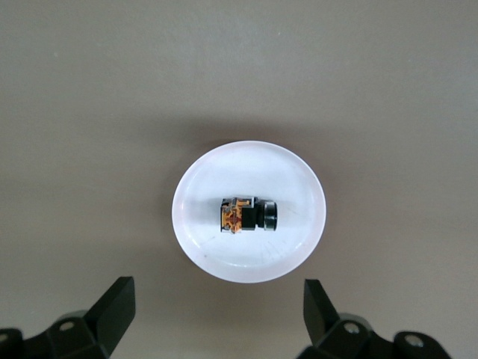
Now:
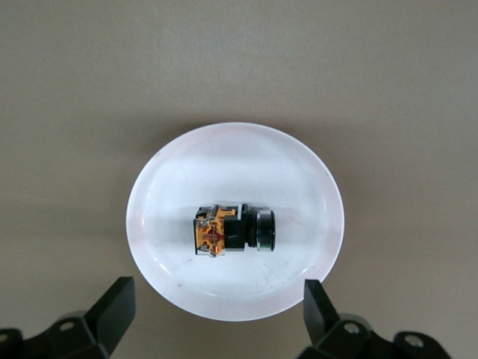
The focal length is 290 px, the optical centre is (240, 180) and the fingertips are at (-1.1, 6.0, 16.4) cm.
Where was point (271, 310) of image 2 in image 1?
[271, 276]
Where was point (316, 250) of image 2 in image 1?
[305, 232]
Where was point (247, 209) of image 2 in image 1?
[258, 201]
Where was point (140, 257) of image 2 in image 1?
[179, 234]
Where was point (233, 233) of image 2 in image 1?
[248, 217]
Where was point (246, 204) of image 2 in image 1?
[257, 197]
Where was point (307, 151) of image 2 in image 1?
[301, 162]
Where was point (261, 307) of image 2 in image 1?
[264, 273]
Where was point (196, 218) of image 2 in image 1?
[221, 205]
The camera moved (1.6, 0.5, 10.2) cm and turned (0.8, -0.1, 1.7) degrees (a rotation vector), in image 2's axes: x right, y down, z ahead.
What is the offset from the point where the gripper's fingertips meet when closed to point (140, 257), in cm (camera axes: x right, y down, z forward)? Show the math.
Match in image 1: (179, 234)
Lens distortion: small
With the camera's turn undone = (179, 234) rotated by (-0.8, 0.1, -1.7) degrees = (181, 240)
Parallax in x = 181 - 140 = 41 px
Pixels from centre = 181 - 240 = -59 px
Depth = (focal length * move right - pixels from centre * move ahead) / parallax = (290 * 1.6 - (-59) * 10.2) / 41 = (464 - (-601.8)) / 41 = 1065.8 / 41 = 26.0 cm
Right of the camera = (x - centre x) * depth / focal length = (140 - 240) * 26.0 / 290 = -9.0 cm
Down from the camera = (y - centre y) * depth / focal length = (257 - 180) * 26.0 / 290 = 6.9 cm
Offset = (right, down, depth) - fingertips = (-9.0, 6.9, 26.0) - (-1.1, 6.0, 16.4) = (-7.9, 0.9, 9.6) cm
Between the fingers? no
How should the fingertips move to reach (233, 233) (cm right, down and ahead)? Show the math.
Match in image 1: (248, 217)
Lens distortion: small, but the point shifts too little to triangulate reliably
Depth: about 23.4 cm
Right of the camera = (x - centre x) * depth / focal length = (233 - 240) * 23.4 / 290 = -0.6 cm
Down from the camera = (y - centre y) * depth / focal length = (233 - 180) * 23.4 / 290 = 4.3 cm
Offset = (right, down, depth) - fingertips = (-0.6, 4.3, 23.4) - (-1.1, 6.0, 16.4) = (0.5, -1.7, 7.0) cm
Between the fingers? no
